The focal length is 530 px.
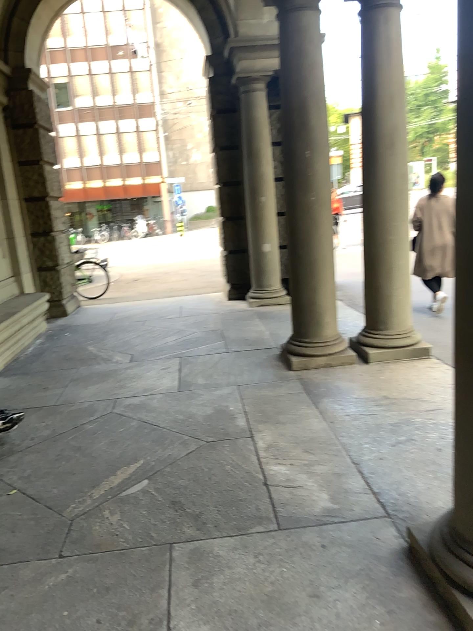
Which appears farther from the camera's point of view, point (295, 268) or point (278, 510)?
point (295, 268)

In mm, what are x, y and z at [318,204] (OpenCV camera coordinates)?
(699, -881, 4461)

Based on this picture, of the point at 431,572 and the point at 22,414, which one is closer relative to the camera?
the point at 431,572

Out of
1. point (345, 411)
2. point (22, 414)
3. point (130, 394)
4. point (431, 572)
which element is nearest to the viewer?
point (431, 572)

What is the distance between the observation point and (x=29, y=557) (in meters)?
2.31

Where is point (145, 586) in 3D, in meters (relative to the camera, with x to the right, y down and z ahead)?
(-0.35, 1.09, 2.06)

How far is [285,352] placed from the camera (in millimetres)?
4641

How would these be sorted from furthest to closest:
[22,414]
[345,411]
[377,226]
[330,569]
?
[377,226] > [22,414] > [345,411] > [330,569]

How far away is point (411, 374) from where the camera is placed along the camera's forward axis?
13.9ft

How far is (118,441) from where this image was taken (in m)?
3.39

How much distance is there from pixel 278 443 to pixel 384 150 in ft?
8.83

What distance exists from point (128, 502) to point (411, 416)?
6.17ft

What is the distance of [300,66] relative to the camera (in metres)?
4.22

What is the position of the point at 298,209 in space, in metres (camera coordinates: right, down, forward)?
(0.53, -0.84, 4.44)

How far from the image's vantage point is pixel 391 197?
14.9ft

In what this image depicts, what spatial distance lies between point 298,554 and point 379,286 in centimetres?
295

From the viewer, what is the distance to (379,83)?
4.30 meters

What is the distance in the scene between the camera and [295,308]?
468 centimetres

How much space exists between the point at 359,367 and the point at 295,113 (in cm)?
217

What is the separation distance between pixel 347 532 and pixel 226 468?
33.0 inches

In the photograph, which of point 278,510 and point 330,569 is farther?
point 278,510

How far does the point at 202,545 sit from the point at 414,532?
2.92 ft

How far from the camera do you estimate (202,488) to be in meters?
2.75
